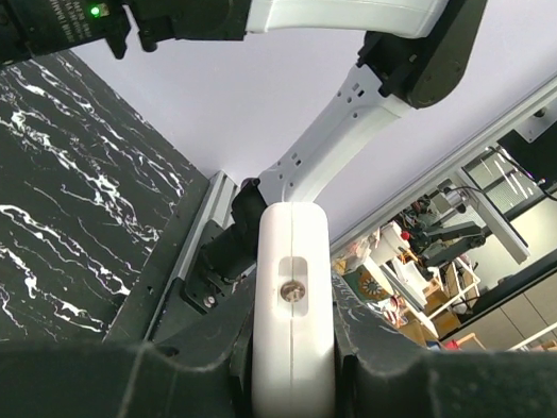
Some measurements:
The camera's distance to the surface at (121, 323) comes out to 41 centimeters.
The camera's distance to the surface at (494, 217) comes out to 98 centimeters.
The camera's distance to the surface at (234, 249) comes out to 56 centimeters.
The camera's distance to the surface at (376, 329) comes out to 9 centimeters.
The camera's distance to the surface at (297, 95) comes out to 80 centimeters.
The camera's distance to the surface at (442, 245) comes out to 146 centimeters.
The range from the camera to the surface at (237, 53) is 76 centimeters.
In the real scene, the surface at (234, 249) and the surface at (237, 53) are separated by 39 centimeters, point to point.
